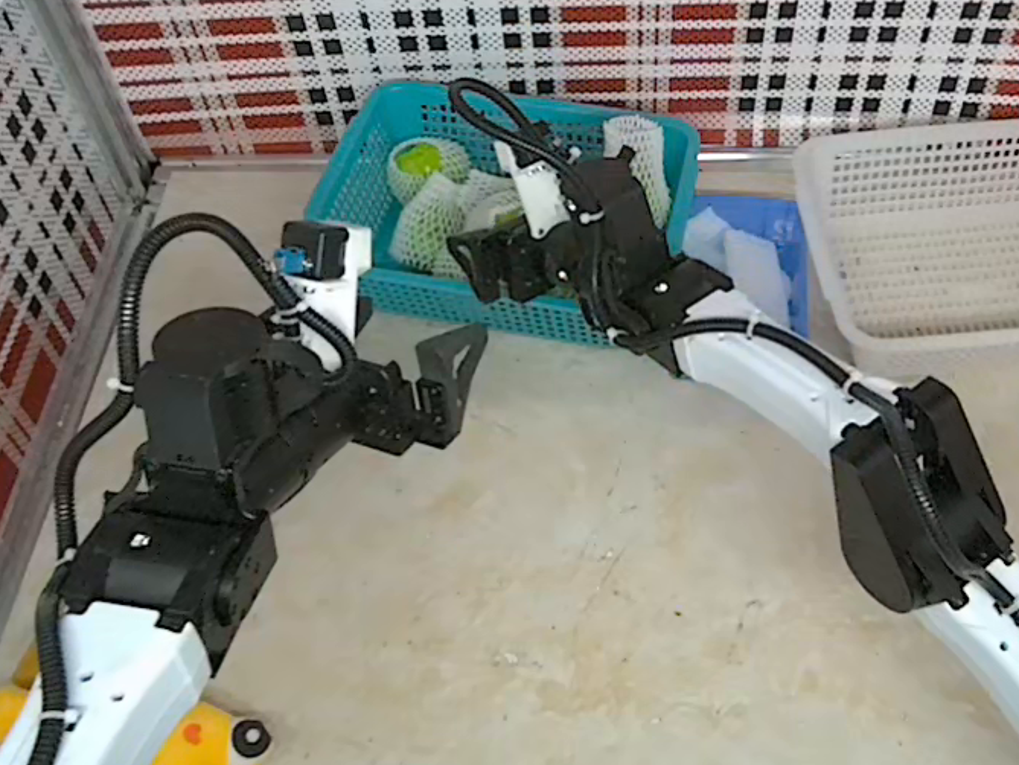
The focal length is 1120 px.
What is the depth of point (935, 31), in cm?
117.0
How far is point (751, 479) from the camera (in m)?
1.000
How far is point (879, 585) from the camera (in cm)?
71.1
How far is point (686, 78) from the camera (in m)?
1.223
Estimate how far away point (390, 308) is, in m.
1.080
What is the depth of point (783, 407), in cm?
74.3
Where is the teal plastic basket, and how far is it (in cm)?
(361, 127), 113.8 cm
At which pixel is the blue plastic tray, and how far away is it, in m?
(768, 217), 1.135 m
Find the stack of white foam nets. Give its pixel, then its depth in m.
(748, 261), 1.099 m
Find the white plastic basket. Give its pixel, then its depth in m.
(971, 240), 1.150 m
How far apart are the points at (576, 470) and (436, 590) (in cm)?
16.1
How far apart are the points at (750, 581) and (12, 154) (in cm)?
78.2
